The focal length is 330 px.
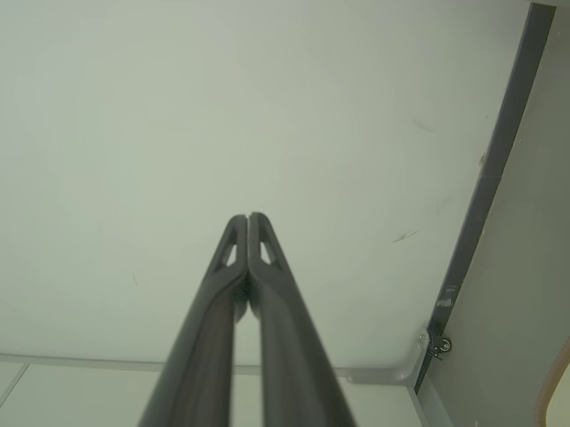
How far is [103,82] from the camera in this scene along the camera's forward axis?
604 millimetres

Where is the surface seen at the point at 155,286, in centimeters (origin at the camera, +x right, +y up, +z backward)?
(-35.1, -19.9, -83.6)

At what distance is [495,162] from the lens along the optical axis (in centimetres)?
76.8

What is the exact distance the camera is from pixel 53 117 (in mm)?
618

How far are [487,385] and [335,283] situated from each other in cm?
41.7

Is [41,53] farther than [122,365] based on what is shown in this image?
No

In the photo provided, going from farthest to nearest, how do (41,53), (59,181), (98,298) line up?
(98,298), (59,181), (41,53)

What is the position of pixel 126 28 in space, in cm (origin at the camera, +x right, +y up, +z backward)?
(-28.3, 33.3, -56.9)

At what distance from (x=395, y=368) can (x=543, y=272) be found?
0.559 m

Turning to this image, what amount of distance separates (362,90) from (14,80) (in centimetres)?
67.8

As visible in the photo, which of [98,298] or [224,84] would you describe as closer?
[224,84]

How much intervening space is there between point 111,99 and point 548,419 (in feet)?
2.870

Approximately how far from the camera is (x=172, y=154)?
690mm

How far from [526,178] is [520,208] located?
60mm

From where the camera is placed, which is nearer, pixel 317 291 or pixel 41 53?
pixel 41 53

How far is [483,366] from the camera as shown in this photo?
824 mm

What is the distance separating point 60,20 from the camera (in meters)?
0.546

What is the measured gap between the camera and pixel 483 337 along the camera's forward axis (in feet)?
2.728

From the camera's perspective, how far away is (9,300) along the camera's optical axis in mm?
818

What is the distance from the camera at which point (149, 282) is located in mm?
828

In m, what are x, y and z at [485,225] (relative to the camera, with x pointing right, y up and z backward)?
(0.463, -0.030, -0.835)

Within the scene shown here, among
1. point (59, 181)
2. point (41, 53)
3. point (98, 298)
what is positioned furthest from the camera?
point (98, 298)

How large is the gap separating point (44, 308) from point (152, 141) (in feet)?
2.066
